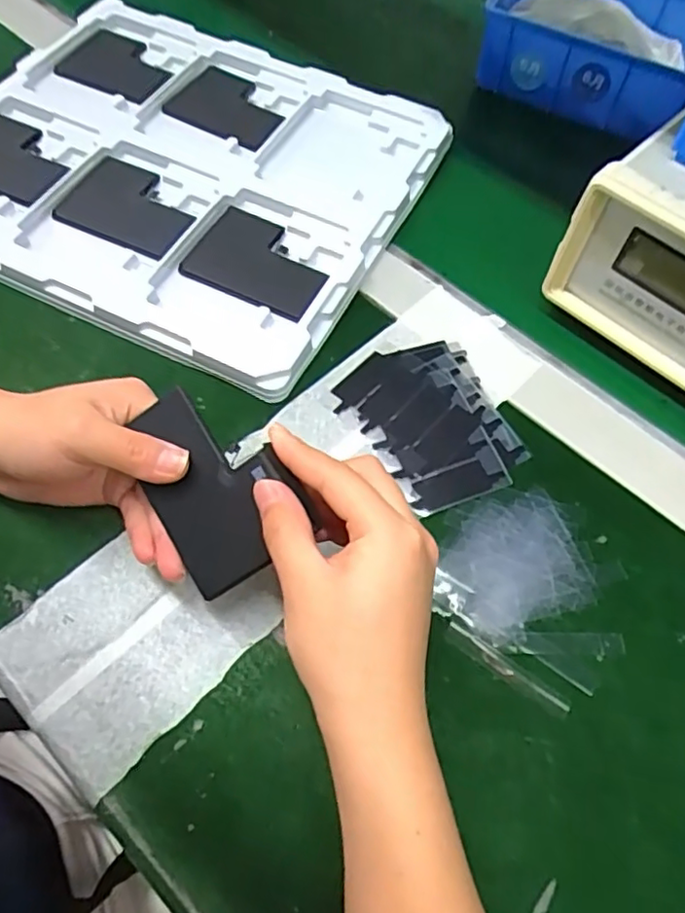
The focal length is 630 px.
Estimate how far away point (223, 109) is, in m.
0.483
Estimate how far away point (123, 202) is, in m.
0.426
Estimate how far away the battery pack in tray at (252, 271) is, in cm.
41.9
